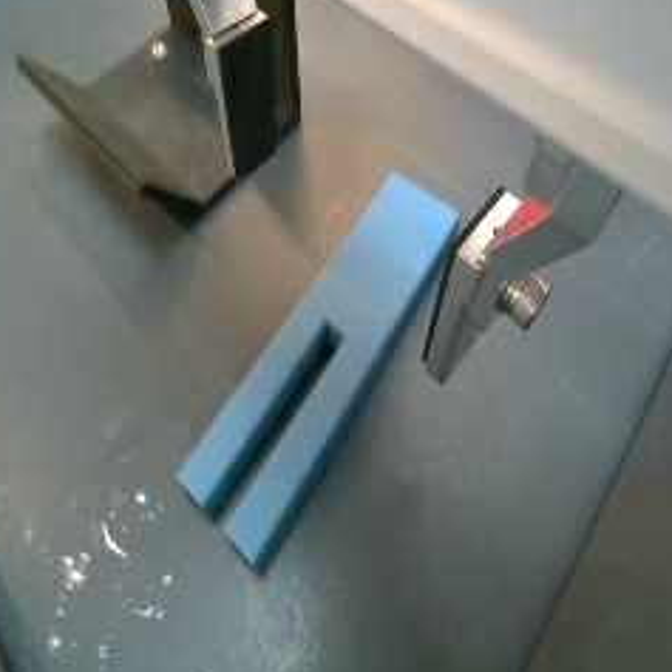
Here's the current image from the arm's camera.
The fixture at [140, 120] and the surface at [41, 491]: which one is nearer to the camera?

The surface at [41, 491]

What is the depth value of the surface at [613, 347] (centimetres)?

Approx. 20.2 cm

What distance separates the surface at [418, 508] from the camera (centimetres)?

Approx. 17.3 cm

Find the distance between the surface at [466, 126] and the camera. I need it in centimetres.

Approx. 26.4 cm

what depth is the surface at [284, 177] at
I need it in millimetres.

Approx. 247 mm

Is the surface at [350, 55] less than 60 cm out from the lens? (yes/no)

Yes

